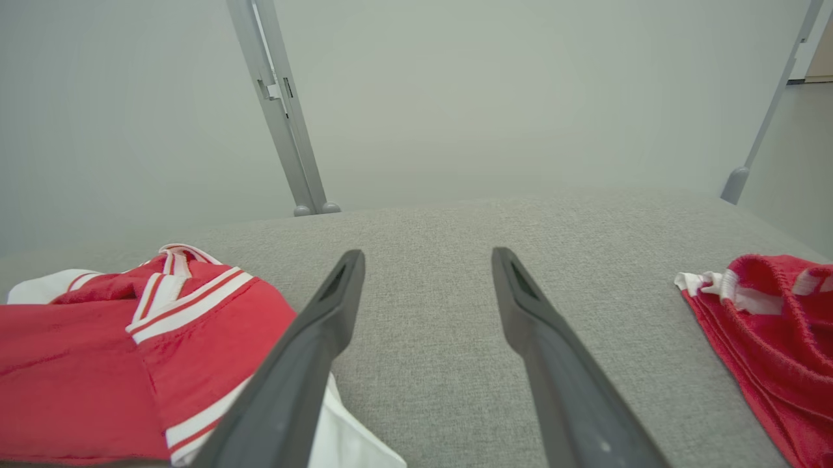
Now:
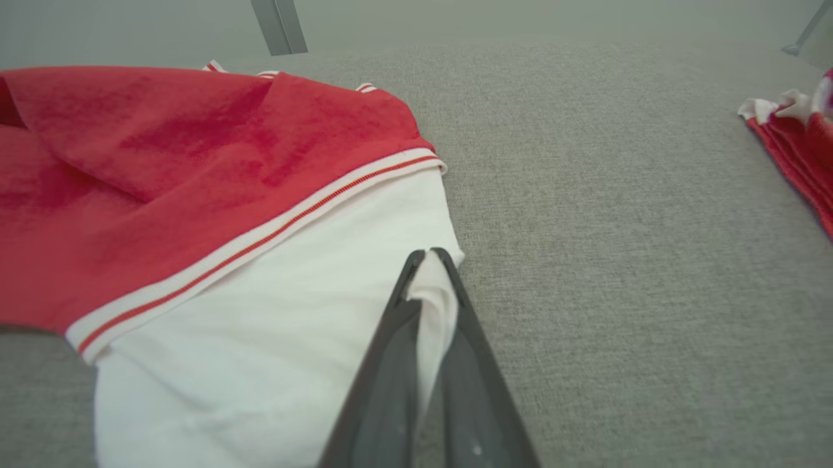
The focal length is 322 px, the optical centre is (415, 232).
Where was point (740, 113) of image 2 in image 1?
[676, 283]
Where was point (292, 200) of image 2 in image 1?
hidden
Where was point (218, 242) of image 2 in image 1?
hidden
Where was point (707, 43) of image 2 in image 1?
[651, 204]
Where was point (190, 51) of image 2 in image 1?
[225, 196]
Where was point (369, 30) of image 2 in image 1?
[377, 178]
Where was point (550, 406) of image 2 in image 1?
out of view
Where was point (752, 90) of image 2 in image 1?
[688, 255]
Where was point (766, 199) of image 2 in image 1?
[697, 373]
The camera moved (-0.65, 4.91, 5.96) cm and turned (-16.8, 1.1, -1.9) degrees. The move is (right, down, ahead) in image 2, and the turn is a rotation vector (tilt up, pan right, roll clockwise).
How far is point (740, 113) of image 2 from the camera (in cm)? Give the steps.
In image 1: (676, 283)
Lens distortion: too large to triangulate
Estimated depth ≈ 19.5 cm
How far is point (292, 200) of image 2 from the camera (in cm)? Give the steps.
In image 1: hidden, so can't triangulate
Estimated depth ≈ 14.9 cm
